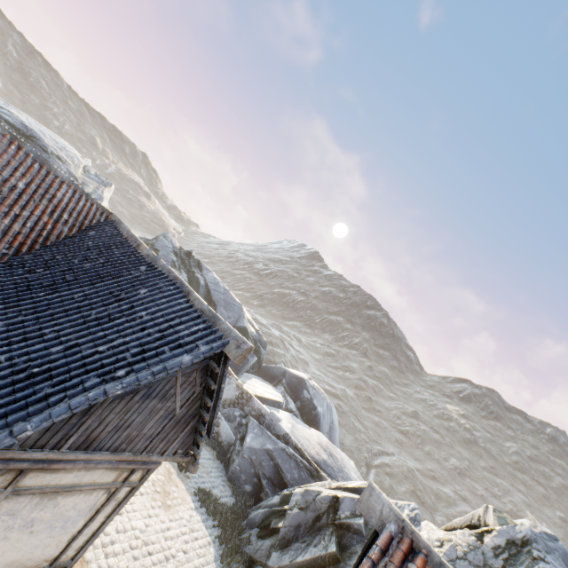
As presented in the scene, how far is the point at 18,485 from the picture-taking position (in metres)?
4.07

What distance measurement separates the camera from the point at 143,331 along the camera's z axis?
5.07m

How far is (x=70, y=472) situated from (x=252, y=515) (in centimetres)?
943

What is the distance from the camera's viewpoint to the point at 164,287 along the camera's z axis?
6.25m

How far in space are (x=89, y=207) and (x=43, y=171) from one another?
4.49 ft

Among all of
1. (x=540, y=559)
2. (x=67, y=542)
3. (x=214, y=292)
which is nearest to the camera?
(x=67, y=542)

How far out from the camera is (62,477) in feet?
14.9

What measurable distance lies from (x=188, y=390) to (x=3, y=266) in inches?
199

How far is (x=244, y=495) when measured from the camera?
1305 cm

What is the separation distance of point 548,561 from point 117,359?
12129mm

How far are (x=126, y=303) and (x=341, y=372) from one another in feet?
212

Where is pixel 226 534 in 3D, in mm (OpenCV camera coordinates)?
(-2041, 8938, 10125)

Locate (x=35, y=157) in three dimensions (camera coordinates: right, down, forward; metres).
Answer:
(-6.72, -3.43, 7.69)

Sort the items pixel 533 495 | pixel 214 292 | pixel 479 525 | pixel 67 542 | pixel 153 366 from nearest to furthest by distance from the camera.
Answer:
pixel 153 366
pixel 67 542
pixel 479 525
pixel 214 292
pixel 533 495

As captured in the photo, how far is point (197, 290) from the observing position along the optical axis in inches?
941

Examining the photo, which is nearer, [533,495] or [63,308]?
[63,308]

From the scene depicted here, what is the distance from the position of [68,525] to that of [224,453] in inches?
434

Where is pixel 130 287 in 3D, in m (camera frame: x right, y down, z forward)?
(-3.30, 0.09, 6.12)

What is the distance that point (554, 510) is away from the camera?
58.2 meters

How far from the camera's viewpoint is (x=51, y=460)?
167 inches

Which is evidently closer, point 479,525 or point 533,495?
point 479,525

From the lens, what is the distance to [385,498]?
149 inches

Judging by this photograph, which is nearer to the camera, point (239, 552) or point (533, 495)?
point (239, 552)
